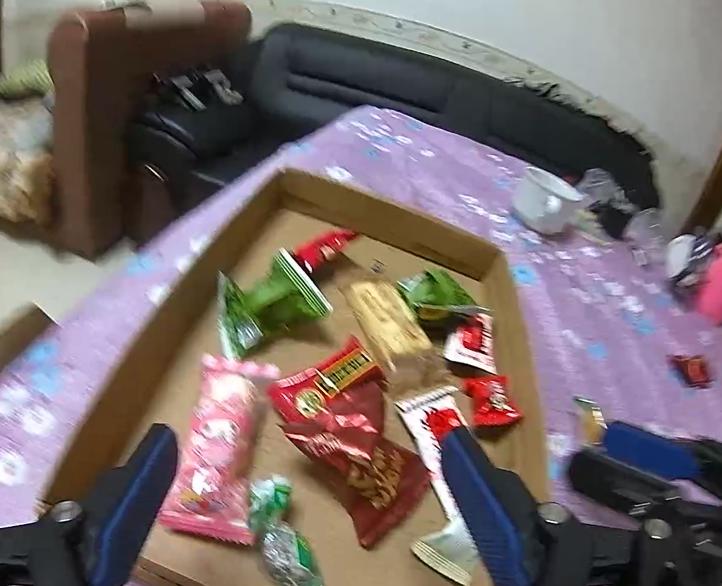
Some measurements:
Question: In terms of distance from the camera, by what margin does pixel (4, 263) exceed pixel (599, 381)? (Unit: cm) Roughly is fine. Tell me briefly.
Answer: 79 centimeters farther.

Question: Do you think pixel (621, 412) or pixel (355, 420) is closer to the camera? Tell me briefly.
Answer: Pixel (355, 420), it seems.

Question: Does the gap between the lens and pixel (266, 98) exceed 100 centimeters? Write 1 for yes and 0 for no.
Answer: 1

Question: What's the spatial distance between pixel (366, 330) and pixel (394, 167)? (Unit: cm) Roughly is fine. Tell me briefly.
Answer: Roughly 31 centimeters.

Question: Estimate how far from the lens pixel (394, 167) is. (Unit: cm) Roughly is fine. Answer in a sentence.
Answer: The camera is 50 centimeters from pixel (394, 167).

